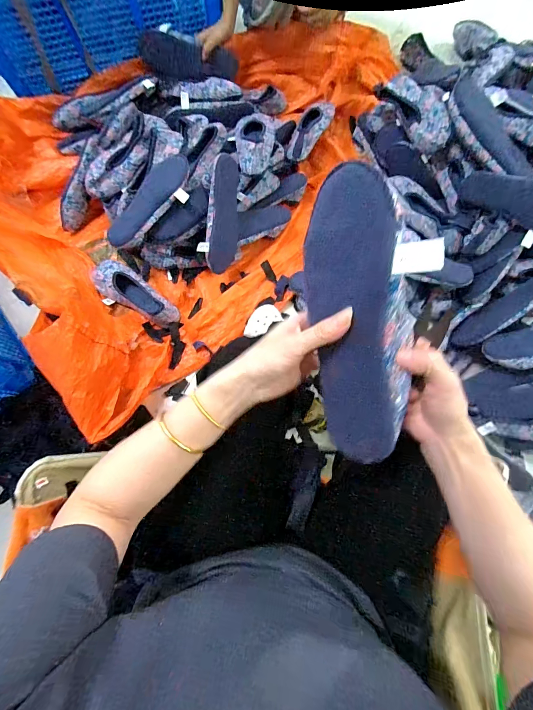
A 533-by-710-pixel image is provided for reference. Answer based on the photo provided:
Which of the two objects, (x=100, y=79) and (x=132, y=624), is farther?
(x=100, y=79)

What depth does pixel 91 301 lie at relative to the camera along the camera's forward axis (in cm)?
82.0

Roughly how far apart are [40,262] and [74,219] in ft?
0.62

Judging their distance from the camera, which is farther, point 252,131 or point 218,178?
point 252,131

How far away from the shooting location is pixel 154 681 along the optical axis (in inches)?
8.13

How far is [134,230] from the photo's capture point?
80.7 centimetres

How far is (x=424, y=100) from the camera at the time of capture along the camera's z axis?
0.81m

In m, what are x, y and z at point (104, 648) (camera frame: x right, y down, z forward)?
(-0.106, 0.192, 0.218)

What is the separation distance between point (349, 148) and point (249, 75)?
0.39 m

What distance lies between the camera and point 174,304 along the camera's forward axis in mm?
881

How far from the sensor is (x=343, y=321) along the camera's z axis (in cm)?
28.8

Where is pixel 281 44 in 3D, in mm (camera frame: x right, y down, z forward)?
(45, -950, 1022)

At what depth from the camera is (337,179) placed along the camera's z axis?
28.3 cm

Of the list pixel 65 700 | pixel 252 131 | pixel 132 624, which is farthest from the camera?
pixel 252 131

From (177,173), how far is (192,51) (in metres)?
0.44

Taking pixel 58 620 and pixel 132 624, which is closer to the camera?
pixel 58 620

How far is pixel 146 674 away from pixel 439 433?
29.1 centimetres

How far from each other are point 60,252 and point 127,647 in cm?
92.2

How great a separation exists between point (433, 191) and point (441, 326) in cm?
34.9

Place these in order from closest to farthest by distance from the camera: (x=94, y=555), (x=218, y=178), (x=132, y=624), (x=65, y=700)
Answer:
(x=65, y=700)
(x=132, y=624)
(x=94, y=555)
(x=218, y=178)

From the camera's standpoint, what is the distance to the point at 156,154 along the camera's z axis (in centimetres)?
82.9

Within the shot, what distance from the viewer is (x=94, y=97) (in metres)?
0.96

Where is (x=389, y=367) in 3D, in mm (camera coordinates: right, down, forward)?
(108, 11, 295)
